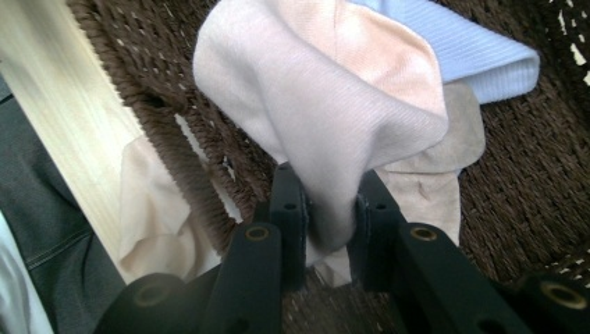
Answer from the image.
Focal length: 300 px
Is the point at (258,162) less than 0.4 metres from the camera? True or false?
true

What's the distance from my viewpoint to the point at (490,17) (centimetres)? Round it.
About 22 centimetres.

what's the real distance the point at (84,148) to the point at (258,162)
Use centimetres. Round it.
I get 16 centimetres.

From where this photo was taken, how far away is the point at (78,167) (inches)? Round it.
It's roughly 11 inches from the lens.

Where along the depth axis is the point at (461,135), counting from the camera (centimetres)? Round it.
Roughly 20 centimetres from the viewpoint.

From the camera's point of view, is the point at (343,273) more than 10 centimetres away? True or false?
true

